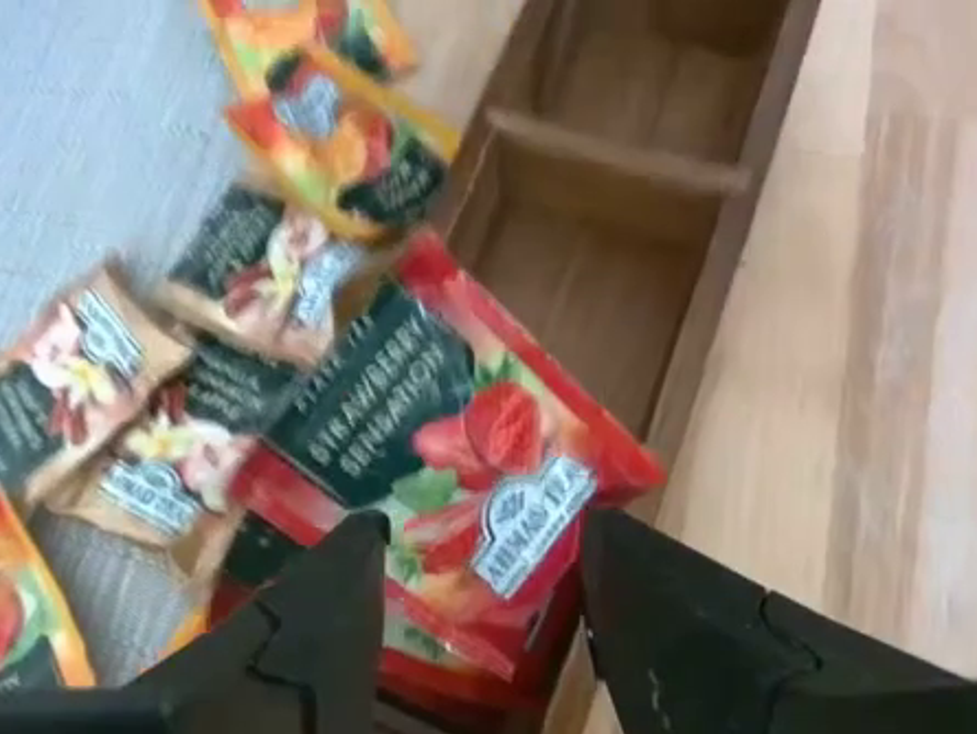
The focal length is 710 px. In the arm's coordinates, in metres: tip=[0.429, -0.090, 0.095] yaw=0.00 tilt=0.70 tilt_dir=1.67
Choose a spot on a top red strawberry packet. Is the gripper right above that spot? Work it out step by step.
Top red strawberry packet: at (440, 429)
Where the gripper would land: (476, 555)
Gap right in the image ≈ -0.006 m
Gap up in the image ≈ 0.023 m
Image right, in the arm's axes = (cos(yaw), sin(yaw)) = (cos(0.00), sin(0.00)) = (1.000, 0.000)
Image up, in the arm's axes = (-sin(yaw), cos(yaw)) = (0.000, 1.000)
Move = gap right · image right + gap up · image up = -0.006 · (1.000, 0.000) + 0.023 · (0.000, 1.000) = (-0.006, 0.023) m
New position = tip + move = (0.429, -0.090) + (-0.006, 0.023) = (0.423, -0.067) m
Distance to move = √((-0.006)² + 0.023²) = 0.024 m
Lined up (within 0.02 m)? 0.024 ≥ 0.02, so no
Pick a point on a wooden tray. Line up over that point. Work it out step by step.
Wooden tray: at (596, 117)
Where the gripper would land: (476, 555)
Gap right in the image ≈ 0.045 m
Gap up in the image ≈ 0.153 m
Image right, in the arm's axes = (cos(yaw), sin(yaw)) = (cos(0.00), sin(0.00)) = (1.000, 0.000)
Image up, in the arm's axes = (-sin(yaw), cos(yaw)) = (0.000, 1.000)
Move = gap right · image right + gap up · image up = 0.045 · (1.000, 0.000) + 0.153 · (0.000, 1.000) = (0.045, 0.153) m
New position = tip + move = (0.429, -0.090) + (0.045, 0.153) = (0.474, 0.063) m
Distance to move = √(0.045² + 0.153²) = 0.159 m
Lined up before moving (within 0.02 m)? 0.159 ≥ 0.02, so no
